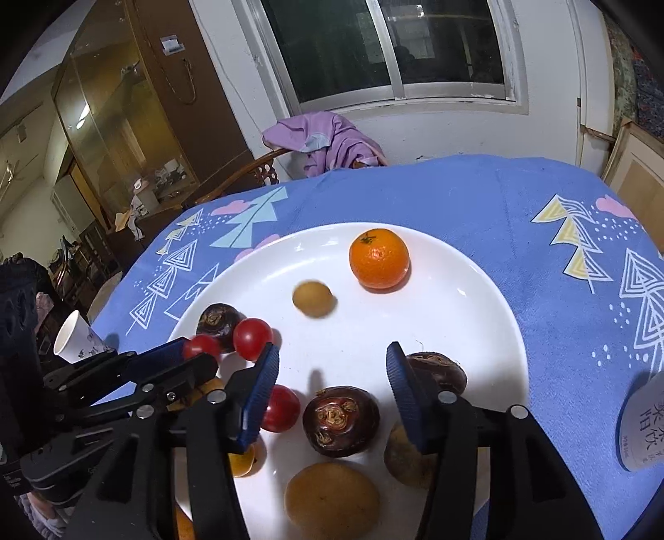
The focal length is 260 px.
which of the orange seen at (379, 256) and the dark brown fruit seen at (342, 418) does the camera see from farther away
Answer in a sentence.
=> Depth comparison of the orange seen at (379, 256) and the dark brown fruit seen at (342, 418): the farther is the orange.
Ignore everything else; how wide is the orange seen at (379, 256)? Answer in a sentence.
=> In reality, the orange seen at (379, 256) is 0.044 m wide.
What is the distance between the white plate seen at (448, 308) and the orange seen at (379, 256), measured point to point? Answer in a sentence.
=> The segment joining the white plate seen at (448, 308) and the orange seen at (379, 256) has a length of 0.061 m.
